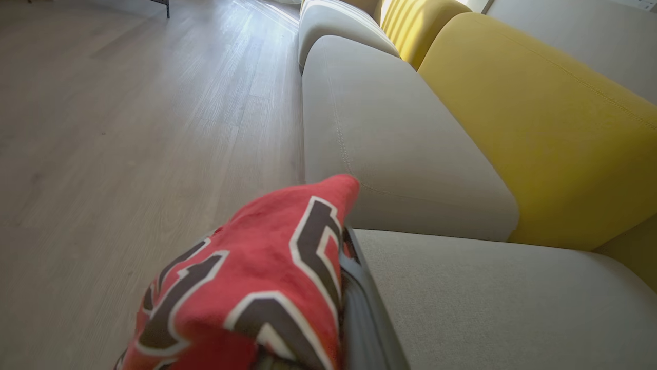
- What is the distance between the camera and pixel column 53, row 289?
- around 21.2 inches
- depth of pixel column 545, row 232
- around 25.9 inches
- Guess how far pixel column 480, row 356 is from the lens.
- around 12.9 inches
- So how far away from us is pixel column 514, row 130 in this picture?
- around 31.0 inches
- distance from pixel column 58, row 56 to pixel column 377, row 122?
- around 58.7 inches
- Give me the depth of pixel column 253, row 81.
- around 57.9 inches
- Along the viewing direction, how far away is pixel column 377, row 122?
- around 29.0 inches
